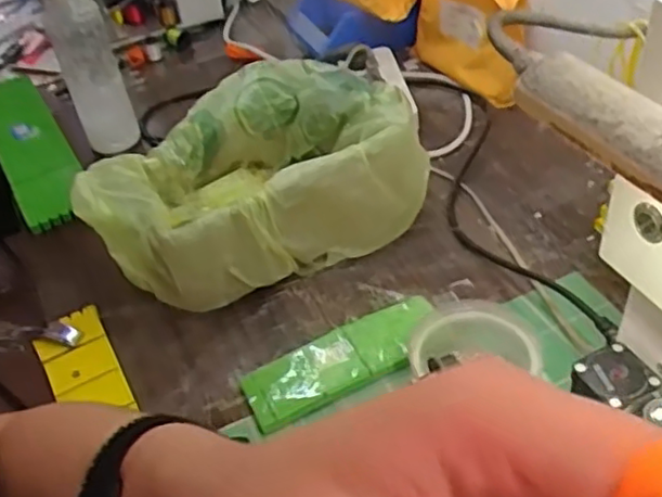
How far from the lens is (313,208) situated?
0.670 m

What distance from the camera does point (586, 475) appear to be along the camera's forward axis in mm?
133

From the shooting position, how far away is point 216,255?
0.642 m

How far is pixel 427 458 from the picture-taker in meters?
0.150

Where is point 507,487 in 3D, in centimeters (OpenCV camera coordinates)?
(3.7, 5.0, 14.8)

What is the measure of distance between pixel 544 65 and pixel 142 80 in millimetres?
972

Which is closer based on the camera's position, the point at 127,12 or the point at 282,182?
the point at 282,182

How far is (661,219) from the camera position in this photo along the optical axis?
352 mm

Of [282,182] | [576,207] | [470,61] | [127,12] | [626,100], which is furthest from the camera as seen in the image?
[127,12]

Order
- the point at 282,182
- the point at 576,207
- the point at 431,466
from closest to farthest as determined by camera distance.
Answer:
the point at 431,466, the point at 282,182, the point at 576,207

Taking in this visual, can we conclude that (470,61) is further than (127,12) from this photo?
No

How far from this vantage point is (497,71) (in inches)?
34.93

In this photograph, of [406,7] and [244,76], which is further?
[406,7]

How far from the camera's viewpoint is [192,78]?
3.656ft

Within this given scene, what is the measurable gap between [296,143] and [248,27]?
1.726 feet

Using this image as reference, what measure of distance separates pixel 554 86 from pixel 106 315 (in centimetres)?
55.9

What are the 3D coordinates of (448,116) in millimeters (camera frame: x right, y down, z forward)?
(156, -176, 942)

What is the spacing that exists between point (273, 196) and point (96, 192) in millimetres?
165

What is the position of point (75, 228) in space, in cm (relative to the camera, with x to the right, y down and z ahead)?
(-28.8, -2.3, 79.6)

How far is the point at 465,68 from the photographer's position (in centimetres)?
91.8

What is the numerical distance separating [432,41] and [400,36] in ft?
0.161

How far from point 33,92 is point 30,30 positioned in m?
0.239

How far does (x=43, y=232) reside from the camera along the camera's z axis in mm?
799
